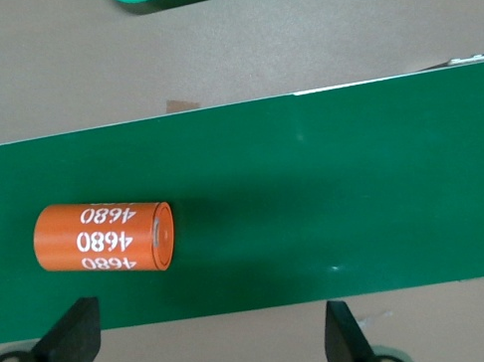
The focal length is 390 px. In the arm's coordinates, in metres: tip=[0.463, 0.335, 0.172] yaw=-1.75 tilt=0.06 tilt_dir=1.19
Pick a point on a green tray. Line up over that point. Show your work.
Green tray: at (410, 180)
Going straight down, the gripper lands at: (233, 237)
Error right in the image ≈ 0.123 m
Error up in the image ≈ 0.041 m
Image right, in the arm's axes = (cos(yaw), sin(yaw)) = (cos(-1.75), sin(-1.75)) = (-0.178, -0.984)
Image up, in the arm's axes = (-sin(yaw), cos(yaw)) = (0.984, -0.178)
Move = error right × image right + error up × image up = 0.123 × (-0.178, -0.984) + 0.041 × (0.984, -0.178) = (0.018, -0.128) m
New position = tip + move = (0.463, 0.335) + (0.018, -0.128) = (0.481, 0.207) m
Length of the move = √(0.018² + (-0.128)²) = 0.129 m
Lined up before the move (within 0.02 m)? 0.129 ≥ 0.02, so no
